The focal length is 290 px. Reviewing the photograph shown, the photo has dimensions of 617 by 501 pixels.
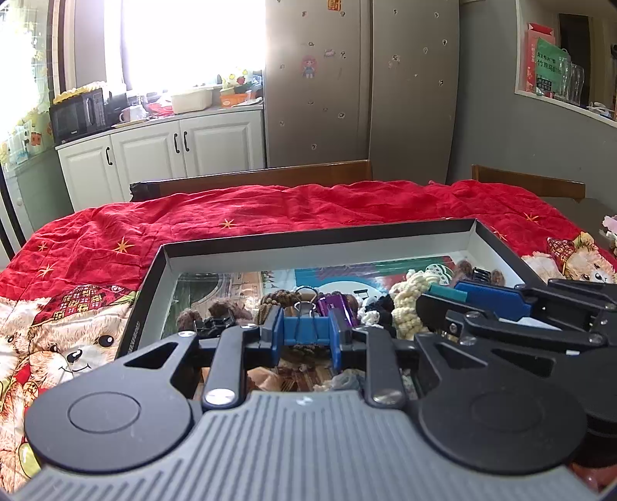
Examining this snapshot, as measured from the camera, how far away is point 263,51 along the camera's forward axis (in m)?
0.95

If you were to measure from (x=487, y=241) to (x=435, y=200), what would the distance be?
0.16 meters

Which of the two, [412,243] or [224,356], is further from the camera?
[412,243]

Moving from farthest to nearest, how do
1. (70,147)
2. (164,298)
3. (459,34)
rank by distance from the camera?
(70,147) > (459,34) > (164,298)

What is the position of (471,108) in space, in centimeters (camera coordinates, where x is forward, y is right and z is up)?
(112.4, 81.4, 67.3)

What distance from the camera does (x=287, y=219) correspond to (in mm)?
341

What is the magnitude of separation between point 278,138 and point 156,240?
3.168 feet

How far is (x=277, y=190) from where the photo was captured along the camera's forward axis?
0.39m

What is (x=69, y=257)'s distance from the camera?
0.28m

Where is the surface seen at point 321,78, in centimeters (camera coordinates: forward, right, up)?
(103.6, 6.4, 68.3)

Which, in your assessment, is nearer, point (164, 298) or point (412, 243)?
point (164, 298)

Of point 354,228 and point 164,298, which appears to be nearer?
point 164,298

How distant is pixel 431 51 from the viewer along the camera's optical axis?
1.00 metres

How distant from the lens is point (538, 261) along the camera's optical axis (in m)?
0.26

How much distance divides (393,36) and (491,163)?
2.366ft

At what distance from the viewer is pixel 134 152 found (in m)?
1.38

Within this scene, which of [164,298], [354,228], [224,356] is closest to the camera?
[224,356]

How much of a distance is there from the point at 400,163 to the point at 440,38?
2.214 ft

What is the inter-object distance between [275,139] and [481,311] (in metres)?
1.17

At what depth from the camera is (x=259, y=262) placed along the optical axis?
25.1cm

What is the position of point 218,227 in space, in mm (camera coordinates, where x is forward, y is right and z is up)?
(323, -102, 21)

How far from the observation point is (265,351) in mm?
97

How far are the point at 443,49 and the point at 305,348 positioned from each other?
4.723ft
